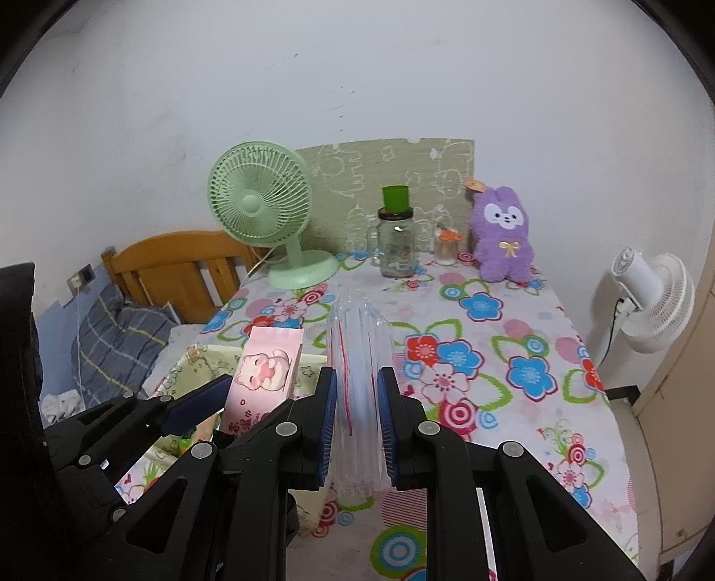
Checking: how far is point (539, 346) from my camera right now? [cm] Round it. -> around 36 centimetres
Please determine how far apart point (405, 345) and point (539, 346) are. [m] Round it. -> around 0.22 metres
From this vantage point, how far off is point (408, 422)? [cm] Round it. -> around 8 centimetres
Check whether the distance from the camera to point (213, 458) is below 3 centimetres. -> nope
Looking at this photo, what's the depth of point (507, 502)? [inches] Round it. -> around 2 inches
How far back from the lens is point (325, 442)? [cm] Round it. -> around 8 centimetres
